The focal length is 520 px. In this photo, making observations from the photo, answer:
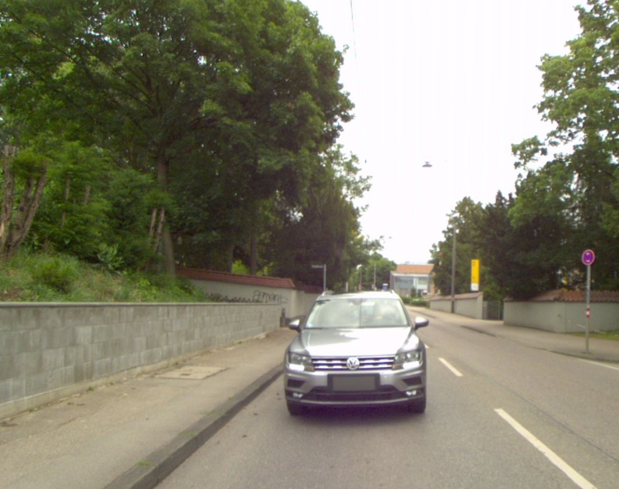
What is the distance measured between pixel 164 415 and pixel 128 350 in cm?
215

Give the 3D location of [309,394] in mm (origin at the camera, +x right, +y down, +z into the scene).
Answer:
(33, 1764, 6001)

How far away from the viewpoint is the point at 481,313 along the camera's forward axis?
131ft

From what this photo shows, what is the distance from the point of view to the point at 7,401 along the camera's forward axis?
19.3 feet

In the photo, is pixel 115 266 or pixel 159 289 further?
pixel 159 289

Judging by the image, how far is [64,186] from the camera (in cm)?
1236

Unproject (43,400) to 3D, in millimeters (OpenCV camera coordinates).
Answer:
(-3118, 1881, 6493)

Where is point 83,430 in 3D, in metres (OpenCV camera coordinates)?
(-2.49, 2.10, 6.01)

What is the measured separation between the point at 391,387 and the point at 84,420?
12.0 feet

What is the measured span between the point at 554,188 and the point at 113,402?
20.3 m

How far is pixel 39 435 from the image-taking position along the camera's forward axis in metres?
5.80

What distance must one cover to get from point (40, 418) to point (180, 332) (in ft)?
15.3

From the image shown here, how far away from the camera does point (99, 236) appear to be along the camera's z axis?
14474mm

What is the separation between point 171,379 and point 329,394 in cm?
462

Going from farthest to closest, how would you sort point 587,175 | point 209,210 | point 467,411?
point 587,175, point 209,210, point 467,411

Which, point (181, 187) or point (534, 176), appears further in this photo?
point (534, 176)

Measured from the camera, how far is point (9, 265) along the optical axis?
33.6 ft

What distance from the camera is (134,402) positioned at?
295 inches

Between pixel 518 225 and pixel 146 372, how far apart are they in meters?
20.0

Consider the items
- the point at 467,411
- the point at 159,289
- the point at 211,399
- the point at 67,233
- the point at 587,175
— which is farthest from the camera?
the point at 587,175

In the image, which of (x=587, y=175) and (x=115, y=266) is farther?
(x=587, y=175)

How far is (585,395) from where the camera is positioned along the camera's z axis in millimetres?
8081

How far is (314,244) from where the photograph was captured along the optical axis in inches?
1046
